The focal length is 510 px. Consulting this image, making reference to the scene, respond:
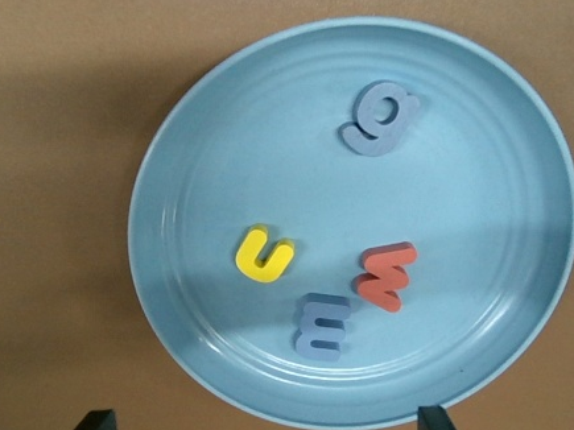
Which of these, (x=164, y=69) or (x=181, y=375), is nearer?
(x=164, y=69)

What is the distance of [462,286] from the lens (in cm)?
25.1

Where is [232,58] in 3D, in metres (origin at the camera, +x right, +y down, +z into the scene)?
(-0.020, -0.058, 0.192)

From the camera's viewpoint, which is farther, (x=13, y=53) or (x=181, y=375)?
(x=181, y=375)

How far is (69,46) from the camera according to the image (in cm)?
21.6

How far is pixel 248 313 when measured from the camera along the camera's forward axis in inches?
10.11

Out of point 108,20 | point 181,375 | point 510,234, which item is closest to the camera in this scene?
point 108,20

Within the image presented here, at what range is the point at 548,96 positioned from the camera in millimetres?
224

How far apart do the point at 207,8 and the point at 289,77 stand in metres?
0.043

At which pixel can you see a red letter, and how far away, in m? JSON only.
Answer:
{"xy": [385, 275], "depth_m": 0.242}

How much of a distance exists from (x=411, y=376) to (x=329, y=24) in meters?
0.179

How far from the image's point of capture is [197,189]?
0.231m

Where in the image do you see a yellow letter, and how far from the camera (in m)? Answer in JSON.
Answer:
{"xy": [252, 257], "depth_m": 0.238}

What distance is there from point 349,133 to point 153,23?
93 mm

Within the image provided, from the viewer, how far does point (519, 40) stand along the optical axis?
215mm

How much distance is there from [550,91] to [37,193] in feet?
0.776

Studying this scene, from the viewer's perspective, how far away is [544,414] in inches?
11.34

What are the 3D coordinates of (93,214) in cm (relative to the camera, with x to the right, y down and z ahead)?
(-9.1, 0.0, 24.2)

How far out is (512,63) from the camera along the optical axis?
0.718 ft
